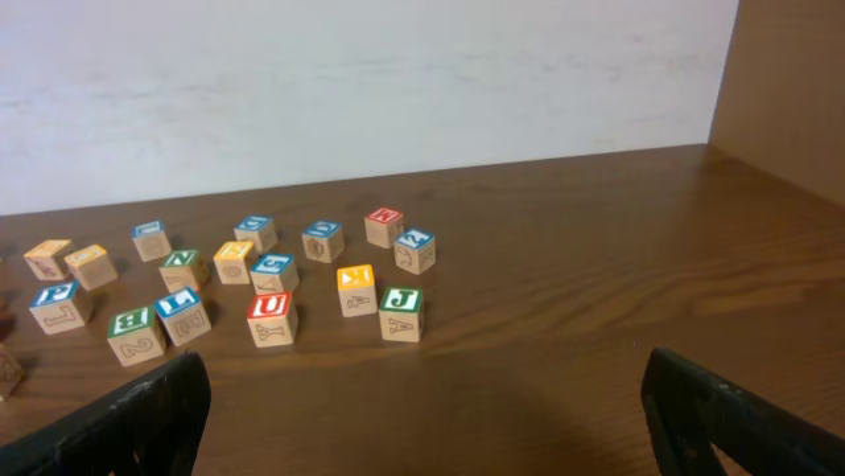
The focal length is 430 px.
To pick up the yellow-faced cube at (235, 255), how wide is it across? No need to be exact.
About 3 centimeters across.
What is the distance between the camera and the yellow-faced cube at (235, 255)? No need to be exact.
I'd estimate 40 centimeters.
